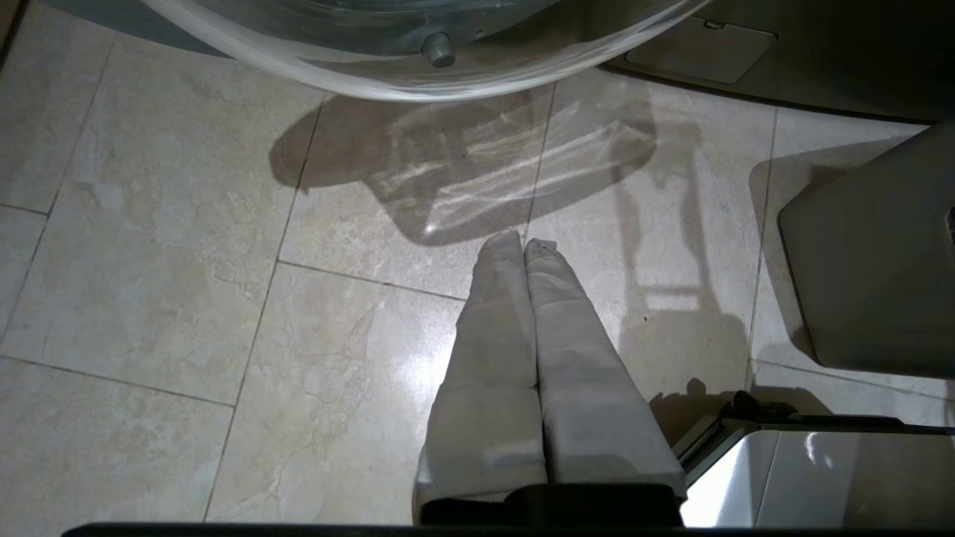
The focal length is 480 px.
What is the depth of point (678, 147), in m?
0.708
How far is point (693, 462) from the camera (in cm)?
41.0
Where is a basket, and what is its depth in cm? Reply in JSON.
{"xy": [866, 261], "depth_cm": 53.0}
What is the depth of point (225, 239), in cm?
68.0
